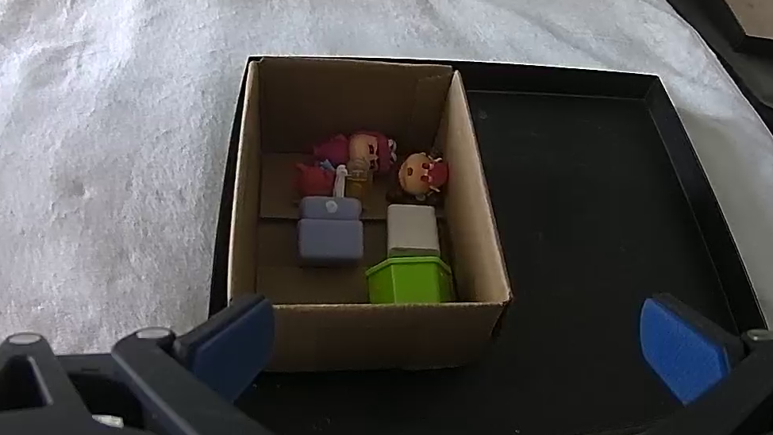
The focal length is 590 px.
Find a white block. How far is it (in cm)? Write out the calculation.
Location: (413, 226)
Edge pixels: (386, 229), (437, 229)
Apparent span = 437 − 386 = 51 px
True span ≈ 3.4 cm
Distance from the camera = focal length × true span / apparent span = 590 × 3.4 / 51 = 39.3 cm
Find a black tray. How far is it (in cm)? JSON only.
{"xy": [594, 218], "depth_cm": 45.5}
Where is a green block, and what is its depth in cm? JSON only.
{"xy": [409, 279], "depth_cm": 32.9}
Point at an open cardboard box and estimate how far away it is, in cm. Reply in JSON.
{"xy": [356, 329], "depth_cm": 28.6}
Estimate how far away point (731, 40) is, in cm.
71.6
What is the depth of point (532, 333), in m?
0.376
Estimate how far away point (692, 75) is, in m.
0.621
